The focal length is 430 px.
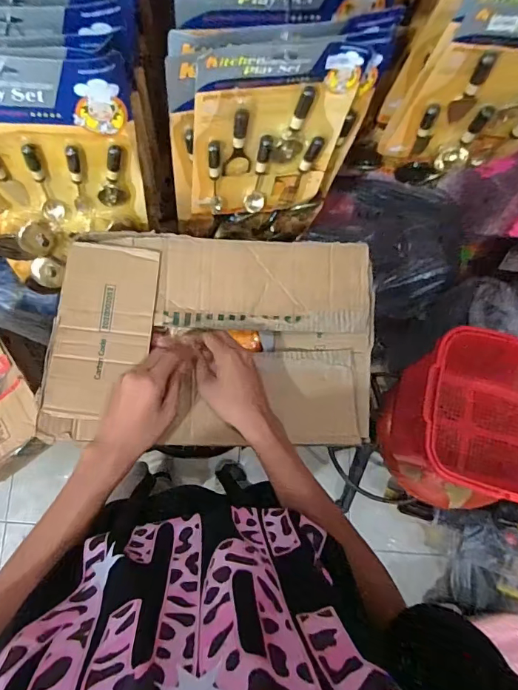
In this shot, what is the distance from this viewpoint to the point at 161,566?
375 millimetres

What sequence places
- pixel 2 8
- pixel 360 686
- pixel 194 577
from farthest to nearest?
pixel 2 8
pixel 194 577
pixel 360 686

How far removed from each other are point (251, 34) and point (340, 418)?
494 mm

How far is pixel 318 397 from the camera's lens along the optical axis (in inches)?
24.75

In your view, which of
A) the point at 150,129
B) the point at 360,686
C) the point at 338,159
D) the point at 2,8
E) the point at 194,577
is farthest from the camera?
the point at 338,159

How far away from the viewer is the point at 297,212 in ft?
2.80

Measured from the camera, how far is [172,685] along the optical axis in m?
0.24

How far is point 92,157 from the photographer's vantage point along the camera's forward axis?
604mm

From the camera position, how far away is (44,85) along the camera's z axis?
1.624ft

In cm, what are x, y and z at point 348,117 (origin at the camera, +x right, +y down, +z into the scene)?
(11.8, -32.2, 64.8)

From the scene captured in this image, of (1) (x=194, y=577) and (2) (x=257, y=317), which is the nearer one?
(1) (x=194, y=577)

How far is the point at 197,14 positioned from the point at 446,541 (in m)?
1.46

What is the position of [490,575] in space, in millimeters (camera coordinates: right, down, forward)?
(653, 675, 1341)

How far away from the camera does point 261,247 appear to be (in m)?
0.68

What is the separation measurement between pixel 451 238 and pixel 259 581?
3.750 feet

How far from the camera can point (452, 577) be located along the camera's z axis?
57.01 inches

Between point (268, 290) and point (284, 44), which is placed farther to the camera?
point (268, 290)

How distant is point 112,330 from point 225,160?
29.8cm

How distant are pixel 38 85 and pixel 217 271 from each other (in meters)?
0.32

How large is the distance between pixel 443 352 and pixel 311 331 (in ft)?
1.05

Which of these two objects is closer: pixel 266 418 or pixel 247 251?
pixel 266 418

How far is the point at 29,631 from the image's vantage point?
0.29m

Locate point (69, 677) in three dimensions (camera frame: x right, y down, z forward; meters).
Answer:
(-0.117, 0.202, 0.242)
